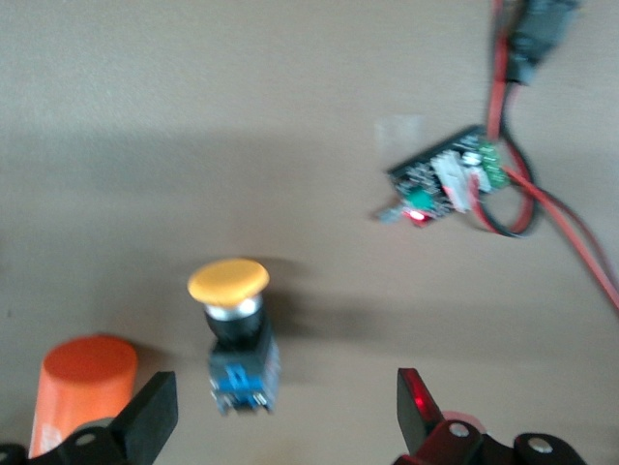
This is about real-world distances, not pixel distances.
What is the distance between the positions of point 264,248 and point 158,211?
2.45 inches

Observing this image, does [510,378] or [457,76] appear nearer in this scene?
[457,76]

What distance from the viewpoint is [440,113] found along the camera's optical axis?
18.5 cm

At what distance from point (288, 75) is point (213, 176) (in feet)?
0.213

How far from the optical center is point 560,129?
7.24 inches

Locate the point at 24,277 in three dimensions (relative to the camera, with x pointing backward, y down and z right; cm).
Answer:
(-22.2, 2.4, -17.2)

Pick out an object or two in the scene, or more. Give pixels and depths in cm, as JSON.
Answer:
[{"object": "yellow-capped button", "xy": [236, 335], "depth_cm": 19.0}]

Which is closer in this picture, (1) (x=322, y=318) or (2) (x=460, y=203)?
(2) (x=460, y=203)

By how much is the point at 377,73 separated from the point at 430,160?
0.050m

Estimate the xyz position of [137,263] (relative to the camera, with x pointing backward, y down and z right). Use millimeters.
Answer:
(-216, 15, -101)

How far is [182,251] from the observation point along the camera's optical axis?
21.3cm

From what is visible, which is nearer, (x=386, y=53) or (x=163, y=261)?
(x=386, y=53)

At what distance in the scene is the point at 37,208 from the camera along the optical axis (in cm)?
21.0

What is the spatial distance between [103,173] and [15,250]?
0.246 feet

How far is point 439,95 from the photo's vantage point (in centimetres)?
18.2

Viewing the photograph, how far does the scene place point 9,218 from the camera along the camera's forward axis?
212 millimetres

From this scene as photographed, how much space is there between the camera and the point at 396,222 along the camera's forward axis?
0.201 m

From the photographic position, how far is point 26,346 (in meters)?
0.236
